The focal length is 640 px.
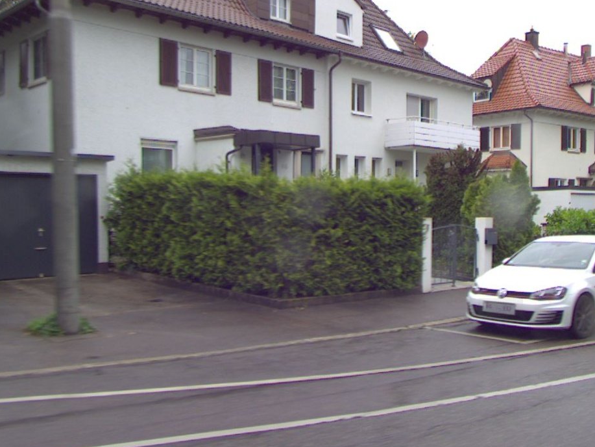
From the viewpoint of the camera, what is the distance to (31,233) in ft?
46.4

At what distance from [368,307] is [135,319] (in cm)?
388

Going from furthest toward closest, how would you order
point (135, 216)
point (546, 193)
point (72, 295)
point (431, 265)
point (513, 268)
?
point (546, 193)
point (431, 265)
point (135, 216)
point (513, 268)
point (72, 295)

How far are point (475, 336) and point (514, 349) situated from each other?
3.80ft

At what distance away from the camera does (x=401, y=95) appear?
25892 millimetres

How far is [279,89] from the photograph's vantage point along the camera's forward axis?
71.8 feet

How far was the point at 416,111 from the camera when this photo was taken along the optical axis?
2427cm

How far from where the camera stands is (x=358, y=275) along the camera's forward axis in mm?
12367

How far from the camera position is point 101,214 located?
15.1 metres

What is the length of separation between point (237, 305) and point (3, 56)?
13632 millimetres

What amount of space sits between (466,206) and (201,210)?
7.50m

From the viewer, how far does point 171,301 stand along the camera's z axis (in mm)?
11091

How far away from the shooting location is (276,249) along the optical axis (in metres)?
11.2

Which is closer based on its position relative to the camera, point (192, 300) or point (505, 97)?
point (192, 300)

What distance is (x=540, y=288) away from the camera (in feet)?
29.9

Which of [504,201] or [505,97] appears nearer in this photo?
[504,201]

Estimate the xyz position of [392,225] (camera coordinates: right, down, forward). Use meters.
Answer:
(1.92, 0.03, 12.73)

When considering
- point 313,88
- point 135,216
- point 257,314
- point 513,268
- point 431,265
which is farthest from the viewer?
point 313,88

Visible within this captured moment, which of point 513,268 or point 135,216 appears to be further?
point 135,216

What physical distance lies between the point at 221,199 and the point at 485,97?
1072 inches

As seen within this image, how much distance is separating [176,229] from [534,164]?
25359mm

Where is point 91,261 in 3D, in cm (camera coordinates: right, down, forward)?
(-480, 85, 1506)

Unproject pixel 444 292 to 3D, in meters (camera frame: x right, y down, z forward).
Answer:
(2.91, 1.32, 12.54)
